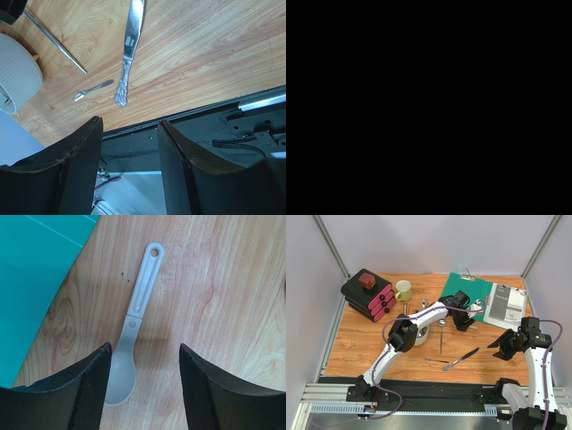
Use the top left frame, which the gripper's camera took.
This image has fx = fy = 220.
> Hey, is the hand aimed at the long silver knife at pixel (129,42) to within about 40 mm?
no
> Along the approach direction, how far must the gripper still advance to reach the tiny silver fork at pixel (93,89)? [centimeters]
19 cm
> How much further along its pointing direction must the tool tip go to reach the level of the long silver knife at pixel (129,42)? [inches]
6 in
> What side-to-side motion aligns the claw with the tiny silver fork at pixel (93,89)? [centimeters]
7 cm to the left
